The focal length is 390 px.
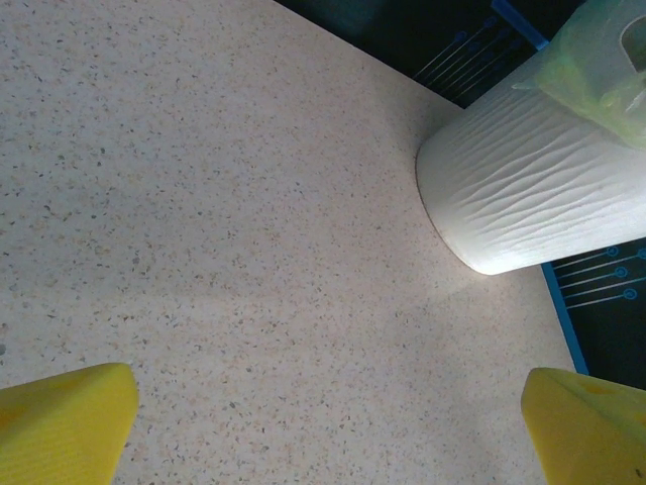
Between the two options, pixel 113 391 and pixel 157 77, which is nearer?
pixel 113 391

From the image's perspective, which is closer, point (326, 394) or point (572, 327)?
point (326, 394)

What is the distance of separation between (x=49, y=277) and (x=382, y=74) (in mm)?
494

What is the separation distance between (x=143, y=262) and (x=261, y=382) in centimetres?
11.9

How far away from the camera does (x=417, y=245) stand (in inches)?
18.39

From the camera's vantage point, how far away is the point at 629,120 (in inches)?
12.36

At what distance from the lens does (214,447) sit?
251 mm

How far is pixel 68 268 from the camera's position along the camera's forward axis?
23.7 centimetres

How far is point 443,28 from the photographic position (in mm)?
565

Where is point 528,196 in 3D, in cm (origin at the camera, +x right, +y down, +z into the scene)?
(21.4, -4.7, 40.7)

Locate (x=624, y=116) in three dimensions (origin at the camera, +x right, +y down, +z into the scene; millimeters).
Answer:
(244, -101, 315)

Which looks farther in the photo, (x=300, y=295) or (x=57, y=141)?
(x=300, y=295)

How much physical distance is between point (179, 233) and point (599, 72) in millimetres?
370

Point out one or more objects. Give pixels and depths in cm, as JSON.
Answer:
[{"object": "thin bag", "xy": [596, 61], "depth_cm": 33.3}]

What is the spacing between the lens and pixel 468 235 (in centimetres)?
47.4

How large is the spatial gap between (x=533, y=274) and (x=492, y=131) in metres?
0.314

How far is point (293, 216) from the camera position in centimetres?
36.3

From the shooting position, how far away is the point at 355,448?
0.314 meters
